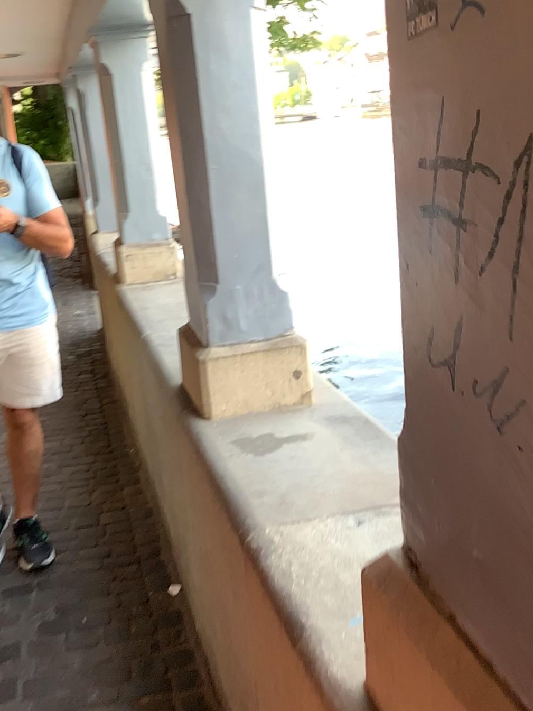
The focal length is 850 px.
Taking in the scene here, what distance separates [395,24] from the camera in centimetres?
79

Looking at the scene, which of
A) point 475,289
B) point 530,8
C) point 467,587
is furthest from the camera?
point 467,587

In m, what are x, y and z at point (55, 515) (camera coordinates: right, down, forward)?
(-0.81, 0.61, 3.21)

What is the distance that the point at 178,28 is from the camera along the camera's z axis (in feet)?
6.19

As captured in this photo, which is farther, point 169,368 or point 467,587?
point 169,368

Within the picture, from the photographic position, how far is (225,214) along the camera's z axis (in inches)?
78.8

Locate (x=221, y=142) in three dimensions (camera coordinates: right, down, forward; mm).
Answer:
(-104, -491, 1956)

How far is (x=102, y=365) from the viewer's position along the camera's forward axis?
14.0ft

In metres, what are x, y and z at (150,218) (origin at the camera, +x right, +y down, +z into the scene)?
(-0.53, -0.62, 3.82)

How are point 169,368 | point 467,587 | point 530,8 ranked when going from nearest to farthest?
point 530,8 < point 467,587 < point 169,368

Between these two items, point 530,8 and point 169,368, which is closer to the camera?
point 530,8

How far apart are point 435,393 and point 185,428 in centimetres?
130

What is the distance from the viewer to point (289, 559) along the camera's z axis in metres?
1.42

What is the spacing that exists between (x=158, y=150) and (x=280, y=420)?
1991mm

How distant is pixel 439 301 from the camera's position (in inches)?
31.9

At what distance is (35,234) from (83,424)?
1643 mm

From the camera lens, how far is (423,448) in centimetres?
91

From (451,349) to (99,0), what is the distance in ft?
10.2

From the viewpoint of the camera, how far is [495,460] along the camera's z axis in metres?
0.74

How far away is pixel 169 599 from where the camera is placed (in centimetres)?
259

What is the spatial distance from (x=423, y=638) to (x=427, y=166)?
482mm

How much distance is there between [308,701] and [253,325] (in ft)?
3.48
